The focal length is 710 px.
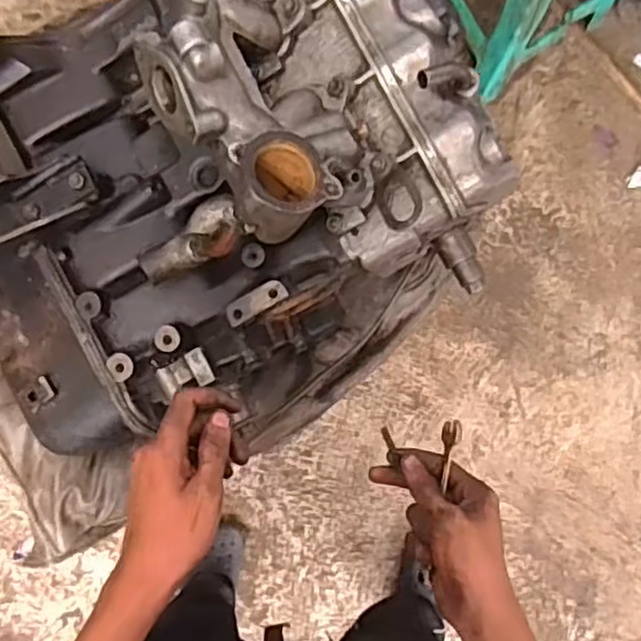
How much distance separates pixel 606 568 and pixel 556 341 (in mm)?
445

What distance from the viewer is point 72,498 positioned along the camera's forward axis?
0.732 m

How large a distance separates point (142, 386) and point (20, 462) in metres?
0.219

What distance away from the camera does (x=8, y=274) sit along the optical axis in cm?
64.4

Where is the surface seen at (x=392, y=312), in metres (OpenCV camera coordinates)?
(0.084, -0.006, 0.834)

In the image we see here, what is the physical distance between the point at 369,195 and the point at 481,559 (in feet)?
0.955

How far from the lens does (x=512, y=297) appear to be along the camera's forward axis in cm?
141.2

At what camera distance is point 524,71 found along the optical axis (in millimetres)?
1477

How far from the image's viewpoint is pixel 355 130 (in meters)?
0.558

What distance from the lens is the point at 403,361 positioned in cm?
136.8

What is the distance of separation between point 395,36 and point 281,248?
0.191 meters

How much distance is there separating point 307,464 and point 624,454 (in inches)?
24.17

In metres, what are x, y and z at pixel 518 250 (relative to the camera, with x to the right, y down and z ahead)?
(0.392, -0.132, 1.426)

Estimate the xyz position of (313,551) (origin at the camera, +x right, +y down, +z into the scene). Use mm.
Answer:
(-12, 436, 1296)

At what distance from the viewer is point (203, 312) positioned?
2.048ft

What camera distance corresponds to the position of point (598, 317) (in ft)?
4.632

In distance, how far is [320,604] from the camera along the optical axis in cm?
127.7
